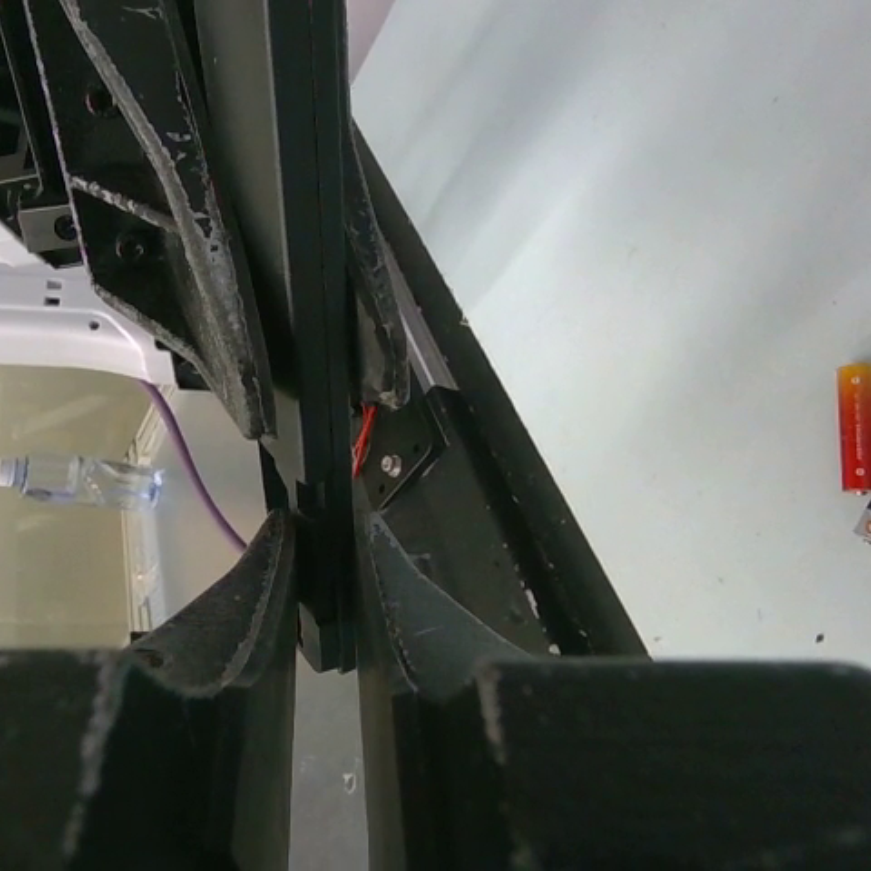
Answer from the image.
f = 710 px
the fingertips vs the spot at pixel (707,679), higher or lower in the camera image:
higher
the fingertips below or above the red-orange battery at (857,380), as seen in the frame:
below
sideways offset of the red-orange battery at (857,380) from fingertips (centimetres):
17.6 to the right
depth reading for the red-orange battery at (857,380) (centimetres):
23.4
